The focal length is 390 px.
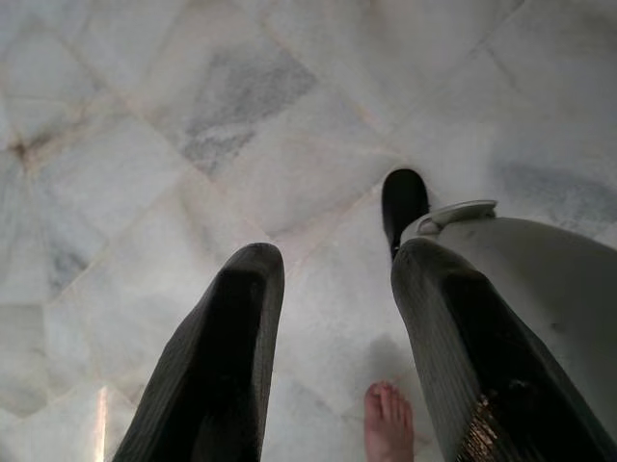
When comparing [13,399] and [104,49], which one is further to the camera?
[13,399]

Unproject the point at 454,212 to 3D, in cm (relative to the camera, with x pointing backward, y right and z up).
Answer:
(-26.9, 9.9, 1.3)

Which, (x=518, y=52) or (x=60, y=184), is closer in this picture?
(x=518, y=52)

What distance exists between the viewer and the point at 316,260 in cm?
66.2

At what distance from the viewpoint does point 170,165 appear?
690 millimetres

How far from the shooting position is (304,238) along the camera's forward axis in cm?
66.1

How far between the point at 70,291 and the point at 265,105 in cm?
53.3

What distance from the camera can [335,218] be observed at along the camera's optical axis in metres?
0.65

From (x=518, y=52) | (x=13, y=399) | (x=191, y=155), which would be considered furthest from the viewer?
(x=13, y=399)

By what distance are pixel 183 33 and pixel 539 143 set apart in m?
0.60

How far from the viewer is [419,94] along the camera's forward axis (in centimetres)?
59.5

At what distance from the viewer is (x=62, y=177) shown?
0.74m

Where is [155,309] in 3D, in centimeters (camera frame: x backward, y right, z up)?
(-73.3, -29.2, -14.8)

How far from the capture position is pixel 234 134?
25.96 inches

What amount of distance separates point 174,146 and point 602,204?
0.69 m

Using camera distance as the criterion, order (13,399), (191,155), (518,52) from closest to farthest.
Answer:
1. (518,52)
2. (191,155)
3. (13,399)

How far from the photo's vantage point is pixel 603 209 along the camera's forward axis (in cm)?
57.5

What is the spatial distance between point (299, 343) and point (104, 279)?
396 mm

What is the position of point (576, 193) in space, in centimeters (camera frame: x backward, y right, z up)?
(-57.8, 39.6, 5.5)

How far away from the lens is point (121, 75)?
27.08 inches

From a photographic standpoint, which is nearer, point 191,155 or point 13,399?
point 191,155

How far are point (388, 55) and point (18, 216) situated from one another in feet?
2.50

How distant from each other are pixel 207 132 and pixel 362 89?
0.27 m
